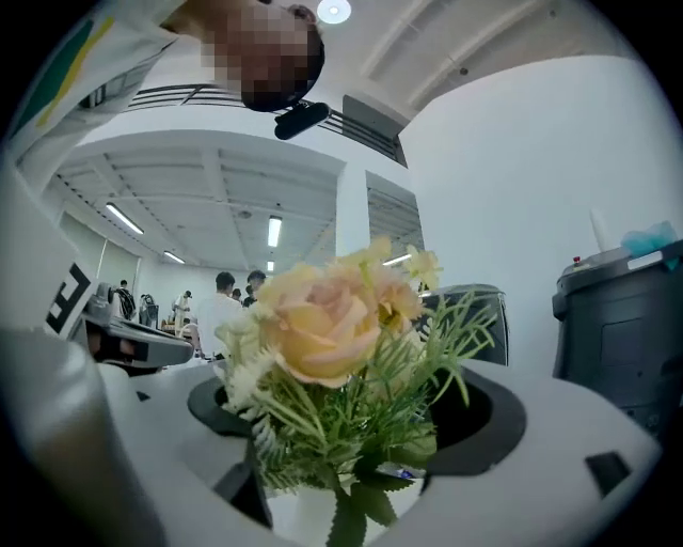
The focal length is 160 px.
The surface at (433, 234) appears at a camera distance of 159.4 centimetres.
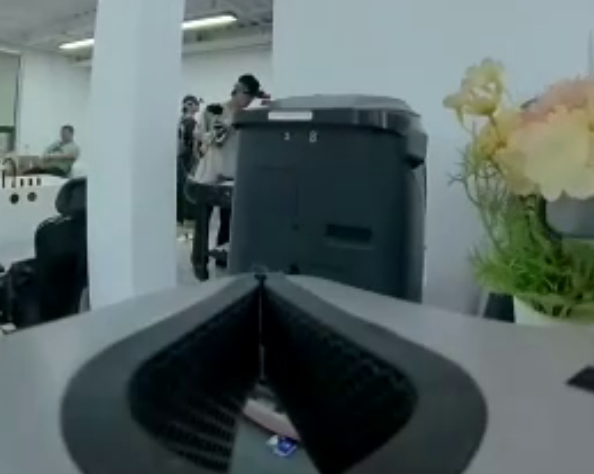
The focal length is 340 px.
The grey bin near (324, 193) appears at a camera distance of 93.6 centimetres.
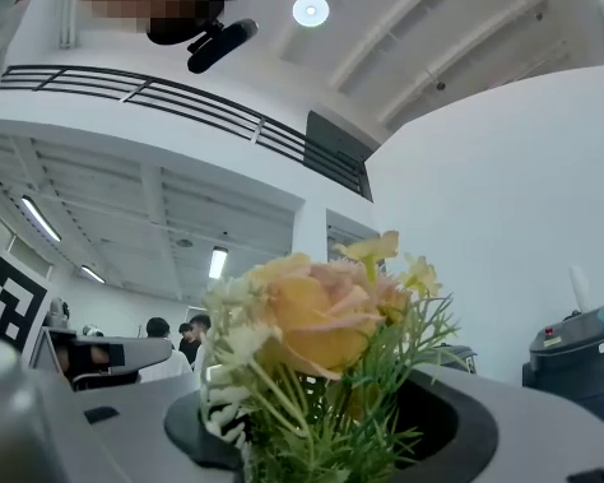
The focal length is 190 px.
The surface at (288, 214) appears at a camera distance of 235.2 centimetres.
